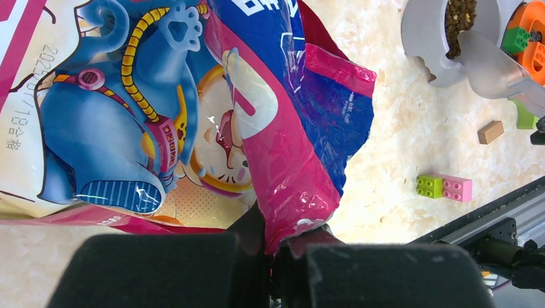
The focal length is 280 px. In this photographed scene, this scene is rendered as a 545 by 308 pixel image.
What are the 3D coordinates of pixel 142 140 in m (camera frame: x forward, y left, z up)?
(0.137, 0.067, 0.007)

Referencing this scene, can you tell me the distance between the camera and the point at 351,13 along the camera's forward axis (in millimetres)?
376

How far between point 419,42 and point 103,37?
40.9cm

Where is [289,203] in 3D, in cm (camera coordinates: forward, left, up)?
(8.9, -0.4, -1.6)

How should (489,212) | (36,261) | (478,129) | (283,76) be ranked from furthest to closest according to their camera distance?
(489,212), (478,129), (36,261), (283,76)

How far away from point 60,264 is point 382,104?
44.1cm

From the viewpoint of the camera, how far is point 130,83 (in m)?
0.131

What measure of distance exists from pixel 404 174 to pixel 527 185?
36.6 cm

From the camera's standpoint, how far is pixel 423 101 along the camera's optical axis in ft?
1.452

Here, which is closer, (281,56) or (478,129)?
(281,56)

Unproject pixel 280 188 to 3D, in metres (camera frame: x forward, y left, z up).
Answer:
(0.090, -0.001, -0.011)

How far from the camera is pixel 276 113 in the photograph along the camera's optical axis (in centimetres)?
9.5

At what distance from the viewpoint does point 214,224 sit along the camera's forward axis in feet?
0.495

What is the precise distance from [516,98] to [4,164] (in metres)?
0.468

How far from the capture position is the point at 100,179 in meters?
0.134

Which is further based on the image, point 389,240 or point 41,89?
point 389,240

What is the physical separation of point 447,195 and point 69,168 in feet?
1.550

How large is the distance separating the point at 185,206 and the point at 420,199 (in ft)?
1.411

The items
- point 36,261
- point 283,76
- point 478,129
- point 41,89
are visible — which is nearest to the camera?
point 283,76

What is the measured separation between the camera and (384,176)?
16.83 inches

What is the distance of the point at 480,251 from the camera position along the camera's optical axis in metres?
0.507

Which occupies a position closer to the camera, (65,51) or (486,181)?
(65,51)

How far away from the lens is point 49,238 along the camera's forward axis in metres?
0.273
